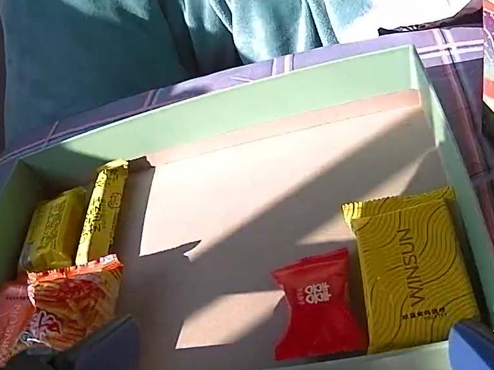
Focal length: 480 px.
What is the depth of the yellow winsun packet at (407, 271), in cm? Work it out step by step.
Actual span ≈ 5.7 cm
Opposite edges: (362, 278), (463, 263)
Apparent span = √((463 − 362)² + (278 − 263)²) = 102 px
Distance = focal length × actual span ÷ apparent span = 480 × 5.7 ÷ 102 = 26.8 cm
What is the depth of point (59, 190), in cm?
44.0
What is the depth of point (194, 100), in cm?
37.8
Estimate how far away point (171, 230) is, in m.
0.363
